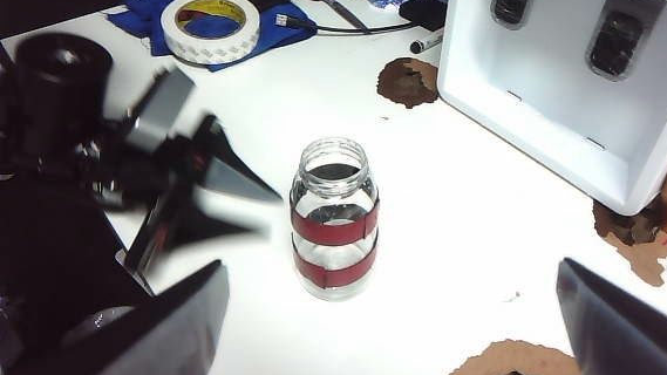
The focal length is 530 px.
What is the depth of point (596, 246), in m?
0.48
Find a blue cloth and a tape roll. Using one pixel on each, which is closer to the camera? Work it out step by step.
Blue cloth: at (138, 21), depth: about 70.5 cm
Tape roll: at (194, 48), depth: about 62.3 cm
Comparison: 62.3 < 70.5
Closer to the camera: tape roll
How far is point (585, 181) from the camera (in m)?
0.52
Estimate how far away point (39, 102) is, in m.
0.37
